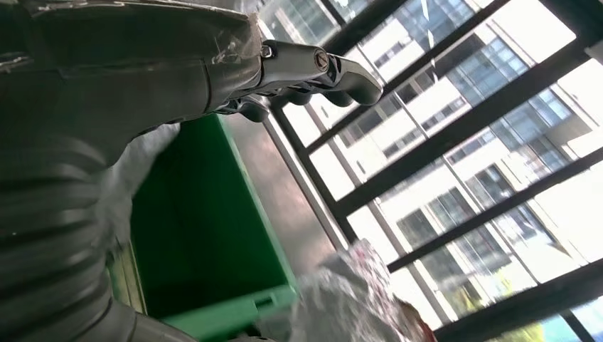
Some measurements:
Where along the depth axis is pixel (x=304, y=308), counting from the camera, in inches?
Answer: approximately 14.8 inches
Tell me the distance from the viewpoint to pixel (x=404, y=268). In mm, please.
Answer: approximately 2636 millimeters
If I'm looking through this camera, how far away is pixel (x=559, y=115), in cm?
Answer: approximately 216.1 centimeters
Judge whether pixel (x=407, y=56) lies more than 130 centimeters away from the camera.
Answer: yes
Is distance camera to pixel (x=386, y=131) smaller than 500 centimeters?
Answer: yes
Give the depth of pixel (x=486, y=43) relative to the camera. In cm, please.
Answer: approximately 237.0 centimeters
